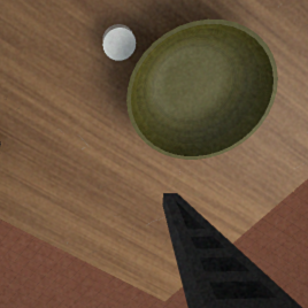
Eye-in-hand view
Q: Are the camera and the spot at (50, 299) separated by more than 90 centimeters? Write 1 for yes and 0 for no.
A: 1
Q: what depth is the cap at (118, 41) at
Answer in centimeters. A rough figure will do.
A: 27 centimeters
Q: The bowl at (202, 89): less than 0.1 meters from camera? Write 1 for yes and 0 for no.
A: 0
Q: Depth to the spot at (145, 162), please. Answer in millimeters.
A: 342 millimeters
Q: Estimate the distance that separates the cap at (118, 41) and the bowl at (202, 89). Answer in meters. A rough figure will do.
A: 0.08 meters
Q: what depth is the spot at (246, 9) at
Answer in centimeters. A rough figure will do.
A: 29 centimeters
